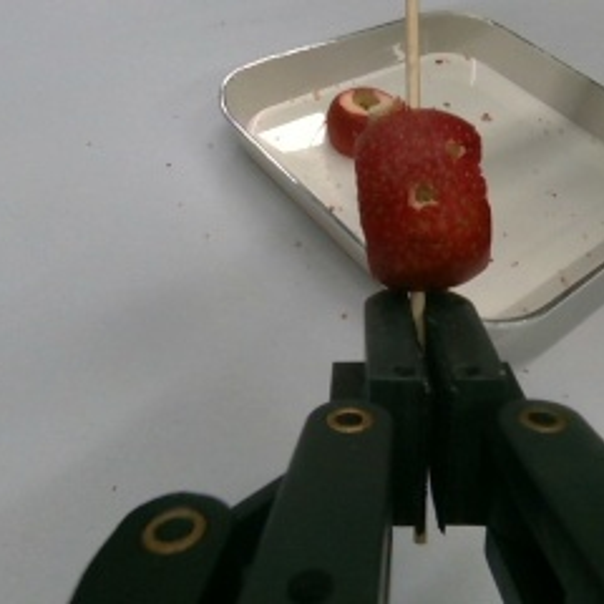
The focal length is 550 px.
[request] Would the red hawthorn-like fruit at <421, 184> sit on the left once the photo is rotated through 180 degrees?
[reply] Yes.
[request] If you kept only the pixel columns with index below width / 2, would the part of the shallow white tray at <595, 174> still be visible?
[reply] No.
